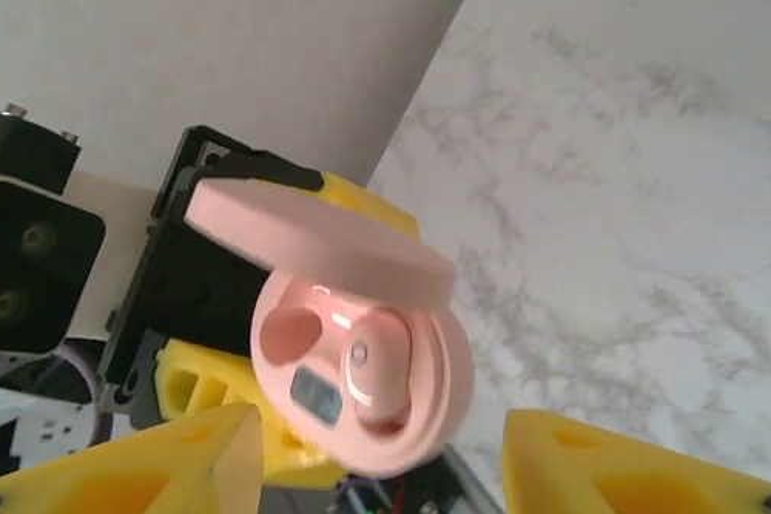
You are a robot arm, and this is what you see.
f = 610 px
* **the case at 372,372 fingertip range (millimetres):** 25
